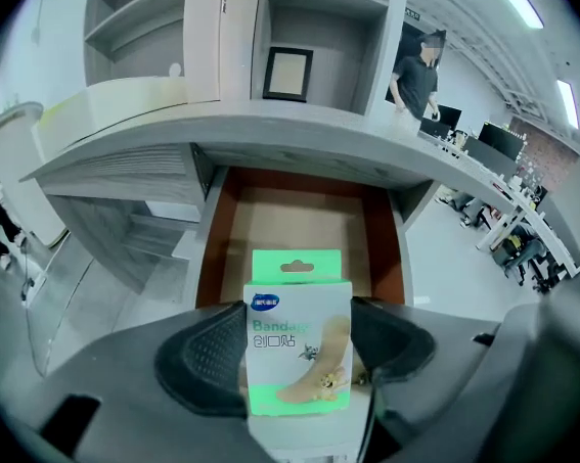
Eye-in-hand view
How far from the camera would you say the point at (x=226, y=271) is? 16.6 centimetres
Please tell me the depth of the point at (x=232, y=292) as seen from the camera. 15.9 centimetres
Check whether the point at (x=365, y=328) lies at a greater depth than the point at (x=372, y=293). no
